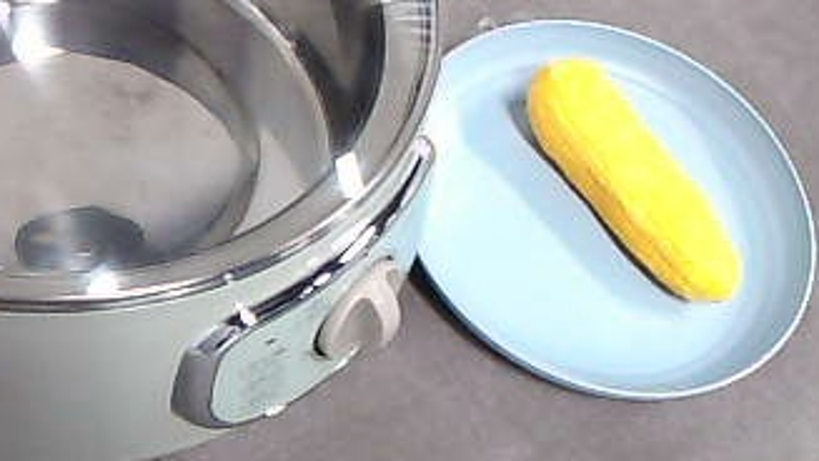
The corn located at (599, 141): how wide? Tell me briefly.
Something like 4.3 cm.
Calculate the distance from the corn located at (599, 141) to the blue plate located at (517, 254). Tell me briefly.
Best guess: 6.3 cm.
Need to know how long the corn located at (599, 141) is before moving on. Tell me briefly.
Roughly 13.2 cm.
